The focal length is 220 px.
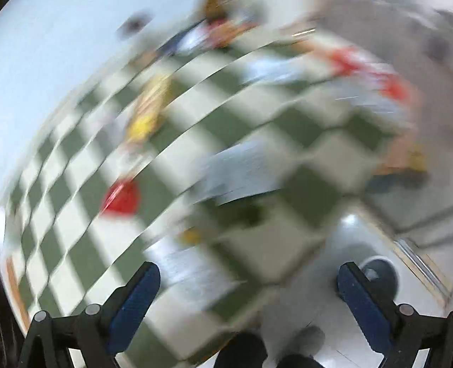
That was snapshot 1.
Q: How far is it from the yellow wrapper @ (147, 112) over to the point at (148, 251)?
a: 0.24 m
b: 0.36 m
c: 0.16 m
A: a
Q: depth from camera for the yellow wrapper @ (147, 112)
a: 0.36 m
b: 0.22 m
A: a
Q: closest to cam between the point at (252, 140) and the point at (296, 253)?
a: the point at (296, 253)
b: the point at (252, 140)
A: a
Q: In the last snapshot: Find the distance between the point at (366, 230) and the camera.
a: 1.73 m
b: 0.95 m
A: b
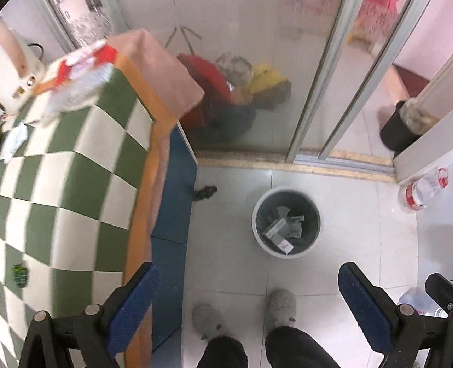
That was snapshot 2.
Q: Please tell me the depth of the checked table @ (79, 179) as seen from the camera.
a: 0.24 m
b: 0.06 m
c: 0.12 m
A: a
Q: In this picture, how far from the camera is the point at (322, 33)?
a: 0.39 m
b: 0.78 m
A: a
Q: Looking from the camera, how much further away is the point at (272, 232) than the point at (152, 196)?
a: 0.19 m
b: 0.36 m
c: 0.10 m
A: b
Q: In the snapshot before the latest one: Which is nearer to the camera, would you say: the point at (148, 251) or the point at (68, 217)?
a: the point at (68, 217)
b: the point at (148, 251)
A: b
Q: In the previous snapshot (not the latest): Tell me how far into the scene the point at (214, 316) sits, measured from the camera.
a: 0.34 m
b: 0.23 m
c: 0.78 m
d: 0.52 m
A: b
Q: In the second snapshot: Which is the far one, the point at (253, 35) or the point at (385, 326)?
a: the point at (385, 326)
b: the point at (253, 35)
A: b
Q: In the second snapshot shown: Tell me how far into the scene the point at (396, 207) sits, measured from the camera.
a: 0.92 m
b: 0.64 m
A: a
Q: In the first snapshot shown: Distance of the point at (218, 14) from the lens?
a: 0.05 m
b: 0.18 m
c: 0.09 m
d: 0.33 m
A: d
